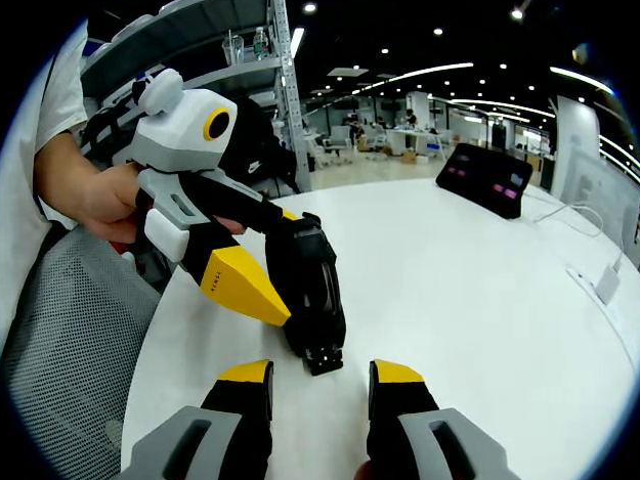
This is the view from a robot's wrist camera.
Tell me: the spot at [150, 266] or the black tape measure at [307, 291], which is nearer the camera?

The black tape measure at [307, 291].

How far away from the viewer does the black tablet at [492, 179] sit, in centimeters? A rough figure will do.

34 cm.

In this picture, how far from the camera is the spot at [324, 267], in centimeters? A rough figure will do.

14 cm.

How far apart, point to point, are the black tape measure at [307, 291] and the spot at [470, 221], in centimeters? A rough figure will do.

35 cm.

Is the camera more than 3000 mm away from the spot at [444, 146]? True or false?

True.

